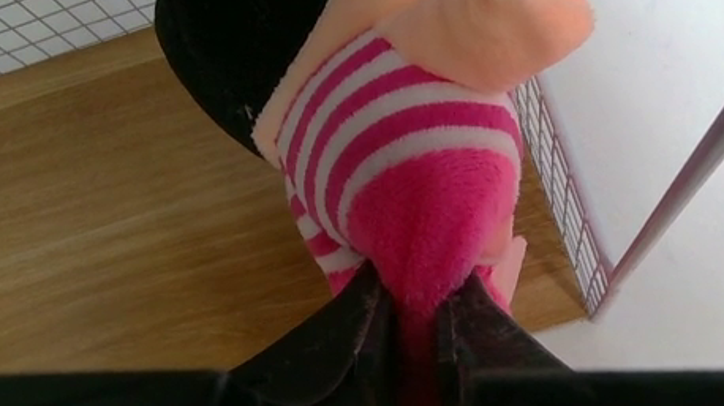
To be in line with the wooden board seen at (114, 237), the fingertips should slide 0.13 meters left.
Looking through the camera, the wooden board is about 0.26 meters away.
